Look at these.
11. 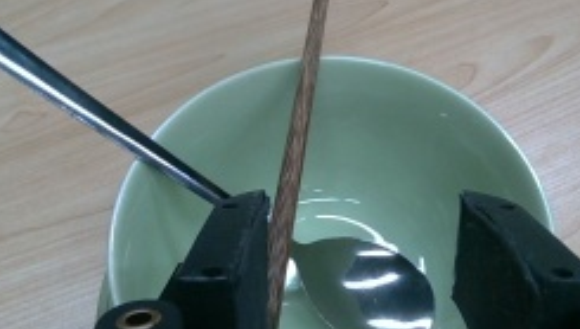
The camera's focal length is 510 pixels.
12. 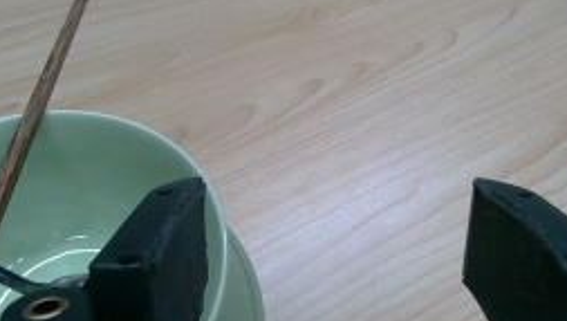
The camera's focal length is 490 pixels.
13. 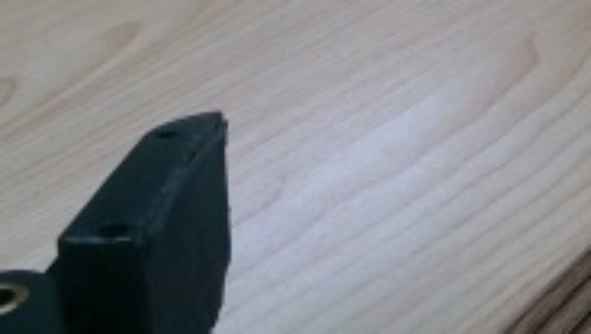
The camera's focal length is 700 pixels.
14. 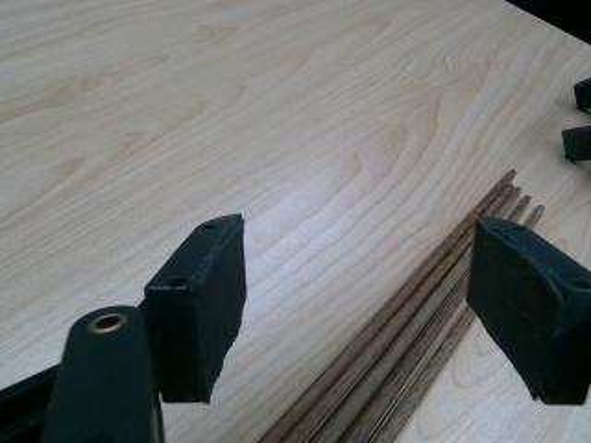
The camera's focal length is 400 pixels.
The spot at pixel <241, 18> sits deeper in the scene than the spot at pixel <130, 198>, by 11.9 centimetres.
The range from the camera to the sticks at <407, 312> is 19.1 centimetres.
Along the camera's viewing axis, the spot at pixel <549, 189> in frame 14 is 25.9 centimetres out.
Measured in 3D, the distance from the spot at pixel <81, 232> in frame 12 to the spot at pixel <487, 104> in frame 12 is 24.6 centimetres.
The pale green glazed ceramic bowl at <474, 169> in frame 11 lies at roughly 16.3 centimetres from the camera.
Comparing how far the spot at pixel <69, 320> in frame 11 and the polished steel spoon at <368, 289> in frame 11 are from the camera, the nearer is the polished steel spoon at <368, 289> in frame 11.
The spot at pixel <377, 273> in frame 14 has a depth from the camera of 20.7 centimetres.
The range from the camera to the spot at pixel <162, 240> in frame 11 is 15.9 centimetres.
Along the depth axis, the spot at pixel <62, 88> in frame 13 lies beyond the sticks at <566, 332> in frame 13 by 4.1 centimetres.
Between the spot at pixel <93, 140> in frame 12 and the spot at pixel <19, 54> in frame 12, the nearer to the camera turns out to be the spot at pixel <93, 140> in frame 12.
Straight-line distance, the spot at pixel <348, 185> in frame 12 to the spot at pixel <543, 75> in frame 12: 17.4 centimetres.
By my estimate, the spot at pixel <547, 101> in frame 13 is 26.8 centimetres from the camera.
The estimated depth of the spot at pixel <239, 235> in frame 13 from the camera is 22.6 centimetres.
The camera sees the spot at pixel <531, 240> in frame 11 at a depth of 8.1 centimetres.
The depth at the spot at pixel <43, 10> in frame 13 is 27.3 centimetres.
